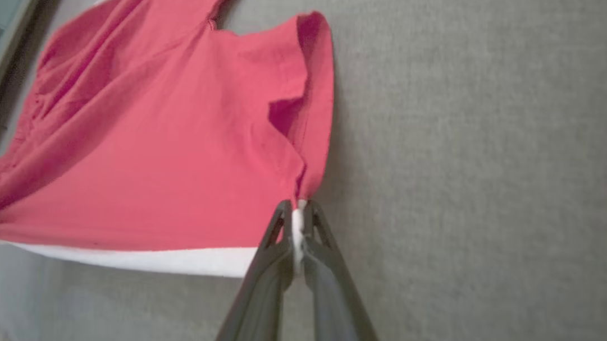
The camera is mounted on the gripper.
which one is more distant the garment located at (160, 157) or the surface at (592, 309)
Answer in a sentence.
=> Of the pair the garment located at (160, 157) and the surface at (592, 309), the one farther out is the garment located at (160, 157).
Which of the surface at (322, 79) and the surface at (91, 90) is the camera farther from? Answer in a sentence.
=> Of the pair the surface at (322, 79) and the surface at (91, 90), the one farther out is the surface at (91, 90).
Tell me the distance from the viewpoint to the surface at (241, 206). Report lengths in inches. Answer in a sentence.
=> The range from the camera to the surface at (241, 206) is 5.9 inches.
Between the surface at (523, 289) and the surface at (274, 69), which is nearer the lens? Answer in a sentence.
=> Out of the surface at (274, 69) and the surface at (523, 289), closest to the camera is the surface at (523, 289).
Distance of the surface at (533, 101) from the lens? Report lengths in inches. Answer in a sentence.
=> The z-distance from the camera to the surface at (533, 101) is 4.4 inches.
